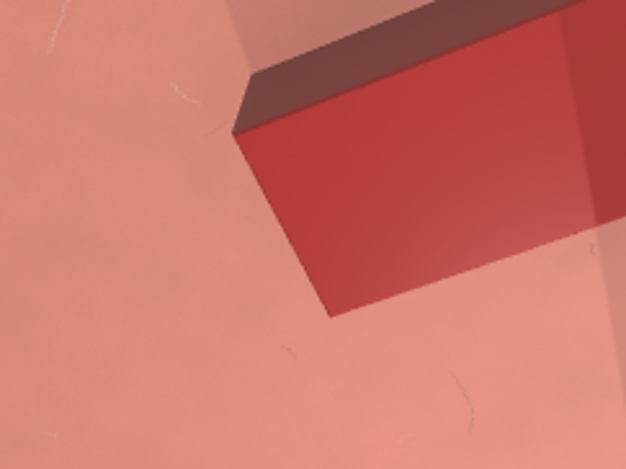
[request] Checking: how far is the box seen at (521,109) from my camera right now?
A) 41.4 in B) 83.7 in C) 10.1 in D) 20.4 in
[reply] C) 10.1 in
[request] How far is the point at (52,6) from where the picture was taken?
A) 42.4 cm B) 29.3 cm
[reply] B) 29.3 cm
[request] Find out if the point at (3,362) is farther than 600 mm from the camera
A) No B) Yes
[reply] A) No
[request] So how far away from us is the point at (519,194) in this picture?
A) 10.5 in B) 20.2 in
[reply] A) 10.5 in
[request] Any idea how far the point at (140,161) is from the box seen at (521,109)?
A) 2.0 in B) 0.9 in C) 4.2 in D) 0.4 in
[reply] C) 4.2 in
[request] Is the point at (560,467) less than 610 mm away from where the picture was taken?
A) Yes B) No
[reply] A) Yes
